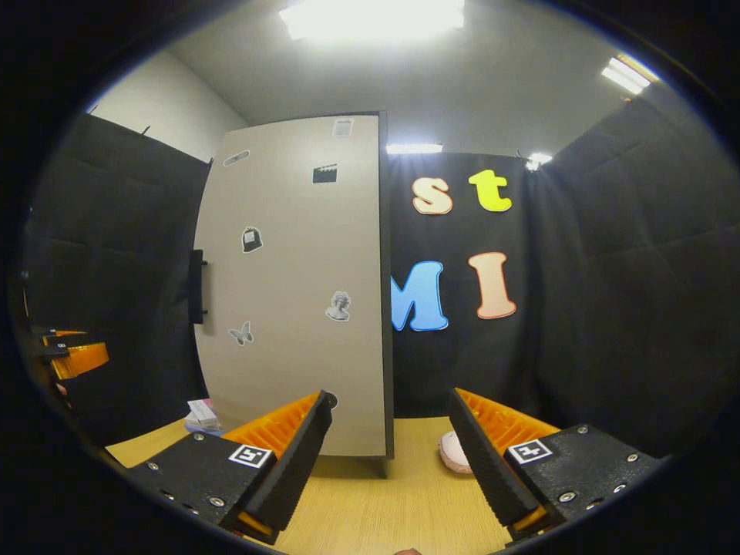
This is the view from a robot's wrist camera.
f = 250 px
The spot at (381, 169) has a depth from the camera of 0.398 metres.
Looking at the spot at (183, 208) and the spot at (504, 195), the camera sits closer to the spot at (183, 208).
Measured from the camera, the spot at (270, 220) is 0.371 metres away.
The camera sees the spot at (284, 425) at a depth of 0.095 metres.
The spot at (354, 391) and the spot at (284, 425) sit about 0.287 metres from each other.
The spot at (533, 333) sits 0.838 metres from the camera.
